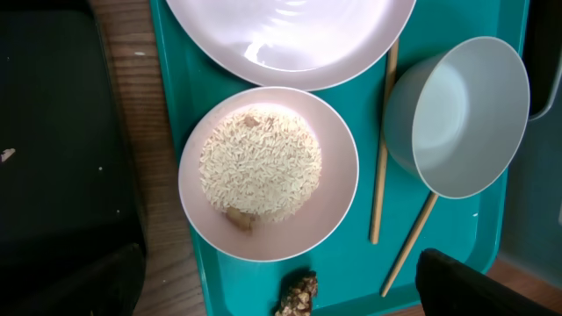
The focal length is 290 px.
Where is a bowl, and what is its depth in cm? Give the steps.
Location: (282, 240)
Edge pixels: (179, 174), (357, 174)
Size in the image = 357 − 179 = 178 px
Real size ≈ 11.8 cm
Depth = focal length × real size / size in the image = 290 × 11.8 / 178 = 19.2 cm
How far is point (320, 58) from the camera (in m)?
0.216
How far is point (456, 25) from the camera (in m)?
0.243
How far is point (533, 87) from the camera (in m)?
0.262
